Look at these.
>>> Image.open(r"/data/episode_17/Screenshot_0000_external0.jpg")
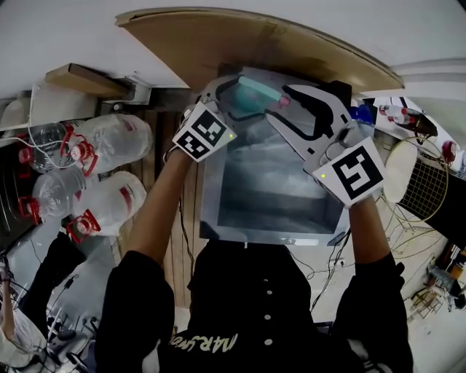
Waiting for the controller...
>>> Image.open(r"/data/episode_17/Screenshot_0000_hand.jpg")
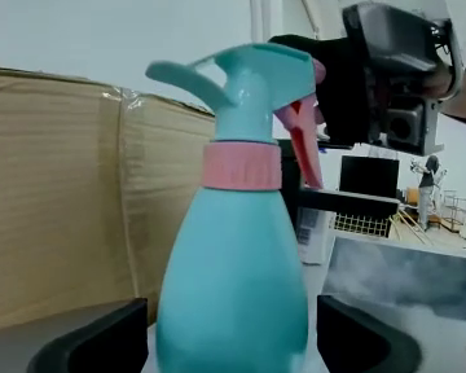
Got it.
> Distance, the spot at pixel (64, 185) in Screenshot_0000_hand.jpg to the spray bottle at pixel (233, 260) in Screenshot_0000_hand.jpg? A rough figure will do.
about 13 centimeters
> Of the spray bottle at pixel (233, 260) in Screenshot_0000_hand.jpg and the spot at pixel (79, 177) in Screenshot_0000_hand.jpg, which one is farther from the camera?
the spot at pixel (79, 177) in Screenshot_0000_hand.jpg
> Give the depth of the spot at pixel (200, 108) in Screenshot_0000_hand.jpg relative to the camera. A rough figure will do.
about 22 centimeters
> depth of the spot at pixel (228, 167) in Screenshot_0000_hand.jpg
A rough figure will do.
about 8 centimeters
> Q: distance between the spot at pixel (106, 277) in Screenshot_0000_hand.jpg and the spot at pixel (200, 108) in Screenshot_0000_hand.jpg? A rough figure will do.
about 19 centimeters
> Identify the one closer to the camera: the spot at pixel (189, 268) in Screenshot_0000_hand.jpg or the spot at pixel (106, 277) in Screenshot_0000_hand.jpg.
the spot at pixel (189, 268) in Screenshot_0000_hand.jpg
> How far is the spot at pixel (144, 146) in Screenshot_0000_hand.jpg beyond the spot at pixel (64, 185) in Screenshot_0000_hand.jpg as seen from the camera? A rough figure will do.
about 5 centimeters
